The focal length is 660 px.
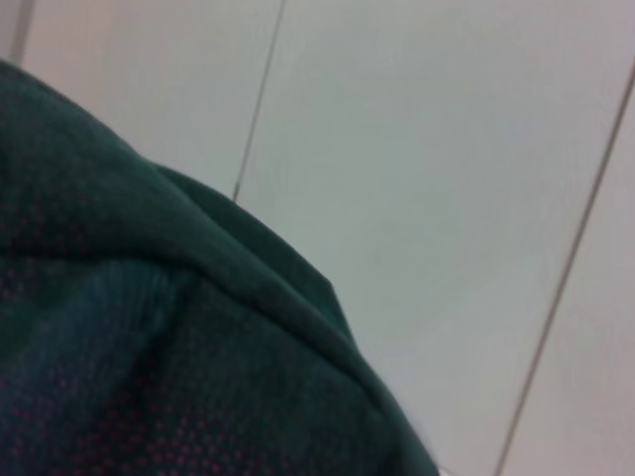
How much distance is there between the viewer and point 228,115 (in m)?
0.688

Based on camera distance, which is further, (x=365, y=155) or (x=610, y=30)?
(x=365, y=155)

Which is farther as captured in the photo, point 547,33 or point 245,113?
point 245,113

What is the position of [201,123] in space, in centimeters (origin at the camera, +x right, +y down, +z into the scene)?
(-12.4, -12.3, 72.1)

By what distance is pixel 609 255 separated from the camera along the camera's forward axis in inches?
15.99

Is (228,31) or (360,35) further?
(228,31)

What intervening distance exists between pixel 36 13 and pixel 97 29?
230 millimetres

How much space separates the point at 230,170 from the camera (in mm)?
680

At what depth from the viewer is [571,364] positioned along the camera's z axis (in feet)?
1.359

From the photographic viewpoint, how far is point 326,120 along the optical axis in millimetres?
588

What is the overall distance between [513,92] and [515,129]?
0.026 metres

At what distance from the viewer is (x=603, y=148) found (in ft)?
1.364

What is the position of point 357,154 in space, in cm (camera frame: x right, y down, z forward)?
(3.3, -7.0, 55.9)

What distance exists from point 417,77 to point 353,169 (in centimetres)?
9.1

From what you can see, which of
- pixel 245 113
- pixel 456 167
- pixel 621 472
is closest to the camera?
pixel 621 472

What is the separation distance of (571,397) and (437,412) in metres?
0.101

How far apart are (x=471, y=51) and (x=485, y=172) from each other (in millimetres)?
91

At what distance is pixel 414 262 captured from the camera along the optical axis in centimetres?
50.8

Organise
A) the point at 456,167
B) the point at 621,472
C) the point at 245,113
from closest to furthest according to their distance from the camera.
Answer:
1. the point at 621,472
2. the point at 456,167
3. the point at 245,113

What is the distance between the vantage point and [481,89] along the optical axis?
480 mm

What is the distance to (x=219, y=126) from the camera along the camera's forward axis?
69.7 cm

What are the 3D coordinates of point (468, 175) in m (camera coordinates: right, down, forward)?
(0.109, -0.045, 0.481)

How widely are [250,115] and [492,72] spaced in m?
0.267
